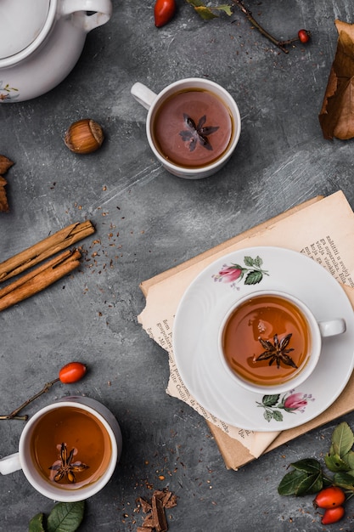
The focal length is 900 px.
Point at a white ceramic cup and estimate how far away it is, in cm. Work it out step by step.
Pixel: (311, 353)
Opposite edges: (228, 372), (344, 319)
Apparent span = √((344 − 228)² + (372 − 319)²) = 128 px
True span ≈ 8.5 cm
Depth = focal length × true span / apparent span = 900 × 8.5 / 128 = 59.8 cm
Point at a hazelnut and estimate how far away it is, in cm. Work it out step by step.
Pixel: (84, 136)
Opposite edges: (64, 141), (103, 132)
Apparent span = √((103 − 64)² + (141 − 132)²) = 40 px
True span ≈ 3.0 cm
Depth = focal length × true span / apparent span = 900 × 3.0 / 40 = 67.5 cm
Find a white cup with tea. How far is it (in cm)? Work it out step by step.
Pixel: (272, 342)
Opposite edges: (220, 355), (344, 323)
Apparent span = √((344 − 220)² + (355 − 323)²) = 128 px
True span ≈ 8.9 cm
Depth = focal length × true span / apparent span = 900 × 8.9 / 128 = 62.6 cm
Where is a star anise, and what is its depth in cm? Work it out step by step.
Pixel: (277, 351)
Opposite edges: (258, 339), (295, 364)
Apparent span = √((295 − 258)² + (364 − 339)²) = 45 px
True span ≈ 3.1 cm
Depth = focal length × true span / apparent span = 900 × 3.1 / 45 = 62.0 cm
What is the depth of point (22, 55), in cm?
59.8
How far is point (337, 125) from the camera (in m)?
0.667
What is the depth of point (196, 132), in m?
0.653
